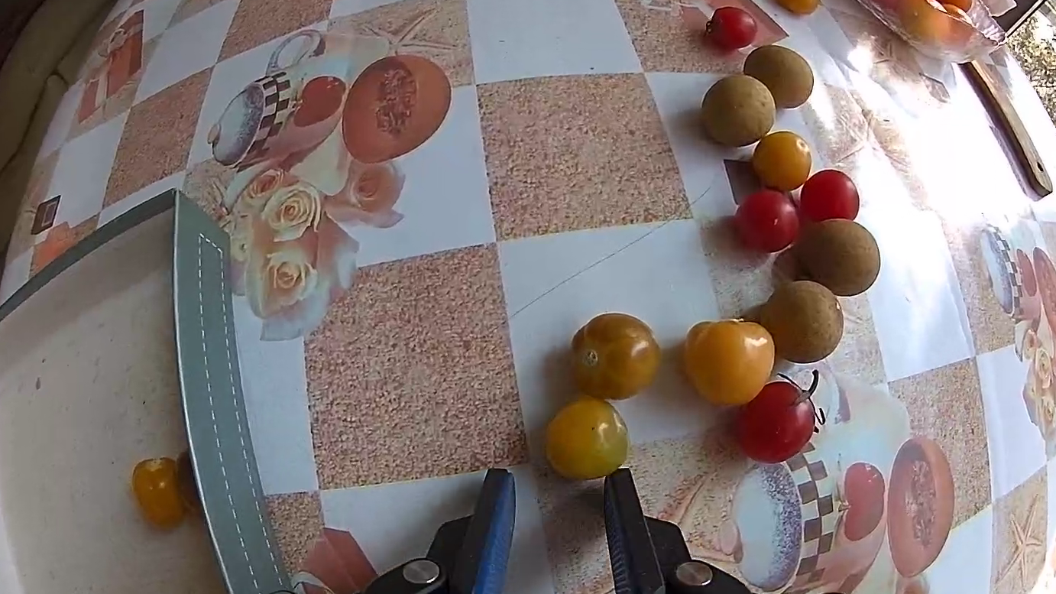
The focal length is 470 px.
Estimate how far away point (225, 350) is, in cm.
11.8
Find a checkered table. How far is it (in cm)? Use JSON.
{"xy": [579, 147], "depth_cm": 14.6}
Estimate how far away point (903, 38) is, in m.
0.172
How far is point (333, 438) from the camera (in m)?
0.126
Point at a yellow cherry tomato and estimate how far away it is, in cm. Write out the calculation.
Location: (584, 437)
Edges: (546, 459), (622, 421)
Apparent span = √((622 - 546)² + (459 - 421)²) = 85 px
True span ≈ 2.1 cm
Distance from the camera = focal length × true span / apparent span = 470 × 2.1 / 85 = 11.6 cm
